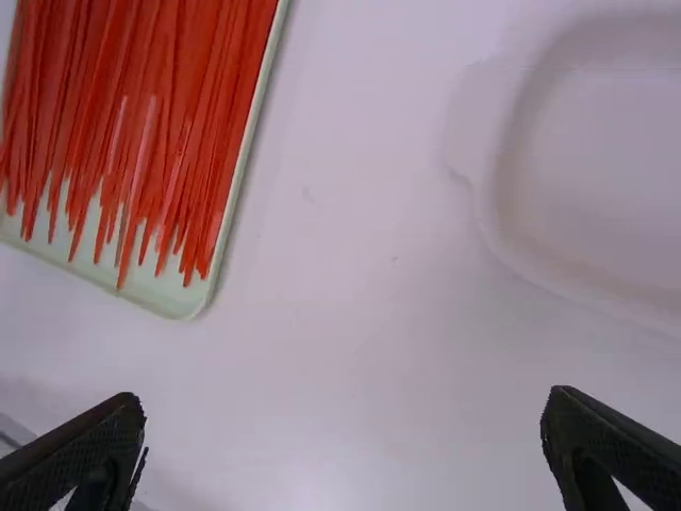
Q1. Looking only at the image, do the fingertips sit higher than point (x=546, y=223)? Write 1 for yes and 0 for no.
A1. 0

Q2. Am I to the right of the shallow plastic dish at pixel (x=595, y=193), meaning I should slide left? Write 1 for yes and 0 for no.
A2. 0

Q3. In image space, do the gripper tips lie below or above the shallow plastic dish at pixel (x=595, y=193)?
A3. below

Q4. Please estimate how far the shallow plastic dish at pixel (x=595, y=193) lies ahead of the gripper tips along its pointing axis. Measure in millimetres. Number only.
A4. 152

